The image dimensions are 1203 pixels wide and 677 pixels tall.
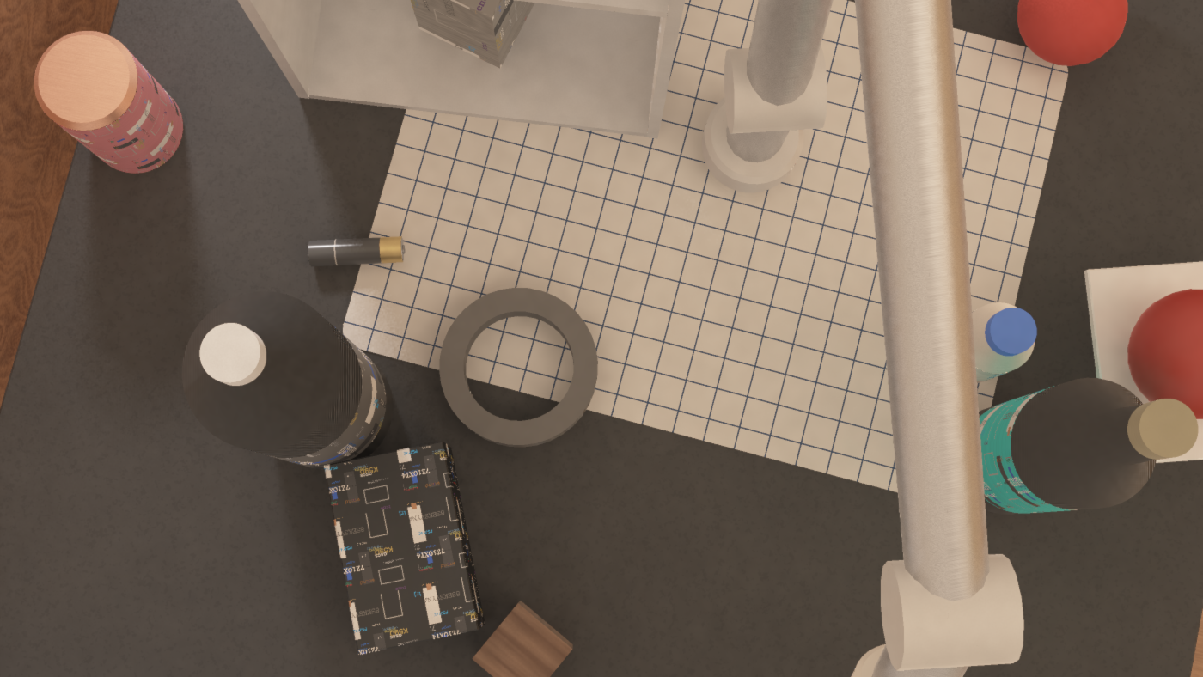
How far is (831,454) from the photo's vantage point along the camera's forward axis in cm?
107.0

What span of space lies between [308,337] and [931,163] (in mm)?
350

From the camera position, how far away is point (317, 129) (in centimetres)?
109.6

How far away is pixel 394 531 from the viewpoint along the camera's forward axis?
989 millimetres

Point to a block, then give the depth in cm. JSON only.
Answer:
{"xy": [523, 646], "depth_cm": 100.4}

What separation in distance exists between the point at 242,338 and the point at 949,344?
344mm

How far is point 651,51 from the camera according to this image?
1098mm

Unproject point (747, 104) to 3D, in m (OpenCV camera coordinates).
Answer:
(0.089, -0.143, 0.934)

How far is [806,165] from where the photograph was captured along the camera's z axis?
3.598 feet

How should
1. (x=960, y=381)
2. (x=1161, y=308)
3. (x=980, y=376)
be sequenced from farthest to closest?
(x=980, y=376)
(x=1161, y=308)
(x=960, y=381)

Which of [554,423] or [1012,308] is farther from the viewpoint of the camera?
[554,423]

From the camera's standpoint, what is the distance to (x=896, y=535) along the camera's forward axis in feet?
3.491

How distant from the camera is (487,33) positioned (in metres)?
1.025

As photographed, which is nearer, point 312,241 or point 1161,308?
point 1161,308

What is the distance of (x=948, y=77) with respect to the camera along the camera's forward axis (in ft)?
2.132

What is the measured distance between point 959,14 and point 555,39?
0.295 metres

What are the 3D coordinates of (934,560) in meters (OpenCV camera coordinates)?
(0.157, 0.105, 0.719)

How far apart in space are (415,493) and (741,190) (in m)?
0.315
